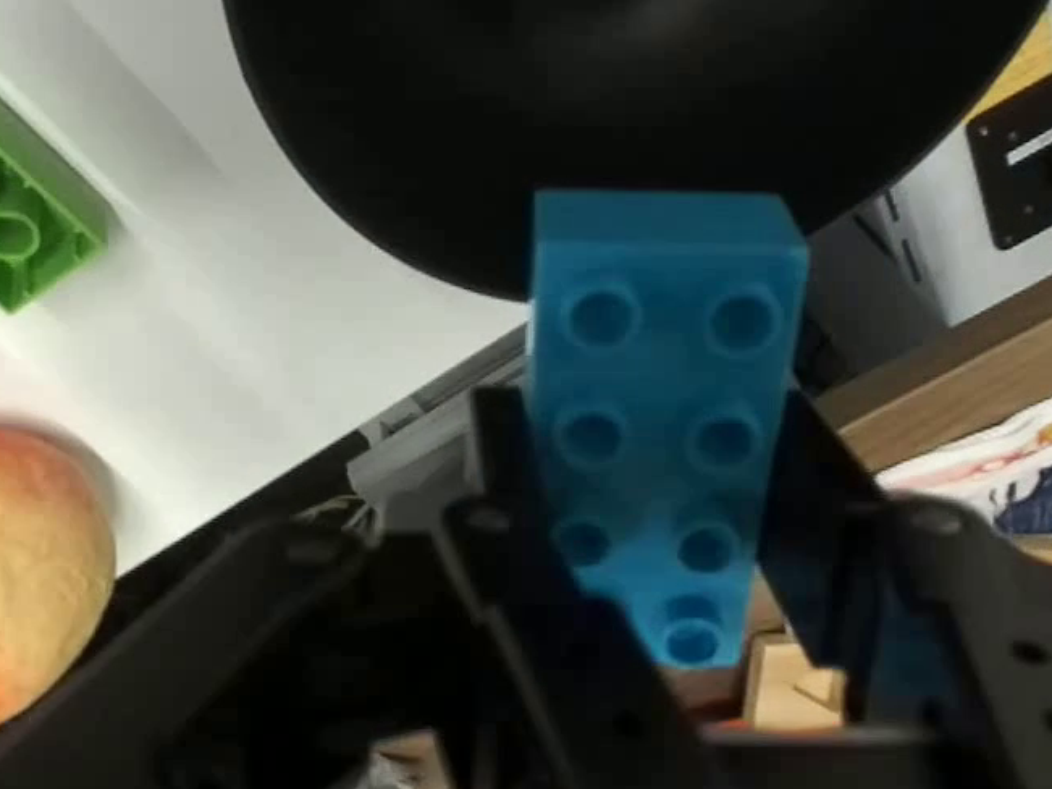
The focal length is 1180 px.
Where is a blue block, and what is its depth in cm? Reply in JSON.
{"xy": [666, 265], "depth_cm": 14.3}
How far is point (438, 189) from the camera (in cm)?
26.2
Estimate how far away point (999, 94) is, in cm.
89.6
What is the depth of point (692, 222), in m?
0.151
